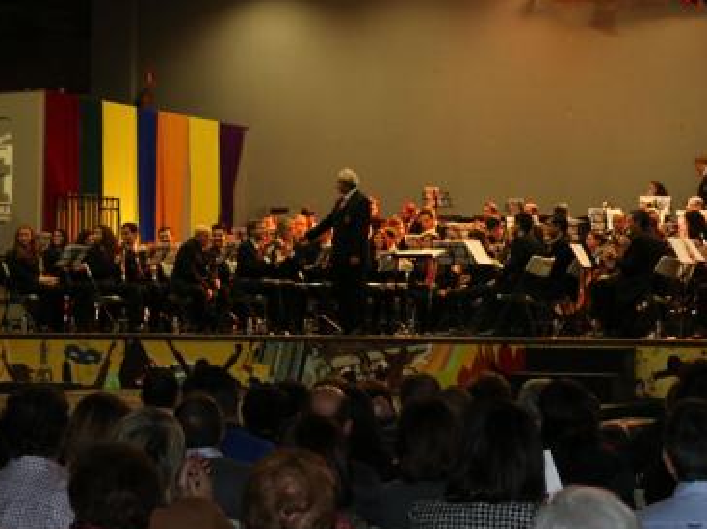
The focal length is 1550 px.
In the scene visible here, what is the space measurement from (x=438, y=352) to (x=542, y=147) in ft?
29.4

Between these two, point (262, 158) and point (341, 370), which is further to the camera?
point (262, 158)

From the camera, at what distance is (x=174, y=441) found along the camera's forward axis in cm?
433

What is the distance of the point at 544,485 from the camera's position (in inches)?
154

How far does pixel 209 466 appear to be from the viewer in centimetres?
486

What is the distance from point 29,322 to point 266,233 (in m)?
2.68

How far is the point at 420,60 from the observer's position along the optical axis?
67.6ft

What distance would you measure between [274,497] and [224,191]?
17875 mm

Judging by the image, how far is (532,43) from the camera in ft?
65.3

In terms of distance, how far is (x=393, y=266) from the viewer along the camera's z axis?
1507 centimetres

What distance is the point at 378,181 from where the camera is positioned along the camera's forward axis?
20868mm

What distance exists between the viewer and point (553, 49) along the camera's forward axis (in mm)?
19809

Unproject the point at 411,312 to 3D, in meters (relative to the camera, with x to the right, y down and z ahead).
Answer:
(0.57, 0.48, 15.41)

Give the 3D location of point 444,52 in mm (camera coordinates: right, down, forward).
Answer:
(1197, -2808, 20481)

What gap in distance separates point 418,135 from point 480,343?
31.5ft

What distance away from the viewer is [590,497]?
290 cm

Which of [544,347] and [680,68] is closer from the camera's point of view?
[544,347]

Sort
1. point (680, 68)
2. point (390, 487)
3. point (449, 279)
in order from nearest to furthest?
1. point (390, 487)
2. point (449, 279)
3. point (680, 68)

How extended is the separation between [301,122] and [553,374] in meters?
10.7

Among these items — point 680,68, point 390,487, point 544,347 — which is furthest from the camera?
point 680,68

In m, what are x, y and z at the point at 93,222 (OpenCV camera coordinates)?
(-3.10, -0.51, 18.76)

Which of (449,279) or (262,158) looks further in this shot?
(262,158)

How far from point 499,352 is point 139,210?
9.08 metres
